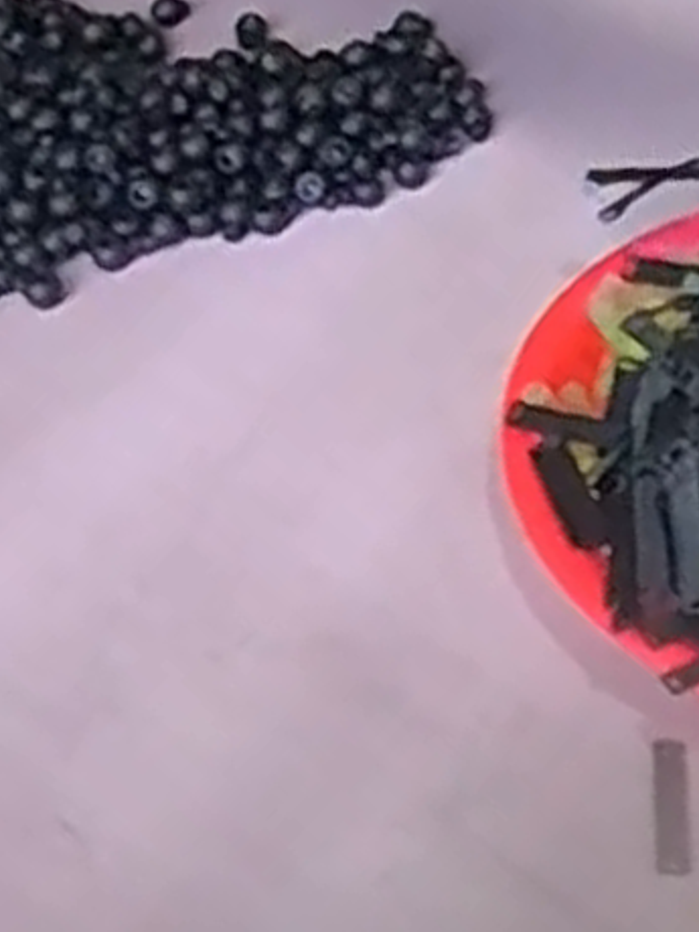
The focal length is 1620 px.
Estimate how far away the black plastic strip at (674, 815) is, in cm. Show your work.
Edges: (668, 738), (674, 876)
Real size ~ 4.3 cm
Apparent size = sqrt((674 - 668)**2 + (876 - 738)**2) = 138 px
Distance = focal length * real size / apparent size = 1620 * 4.3 / 138 = 50.5 cm
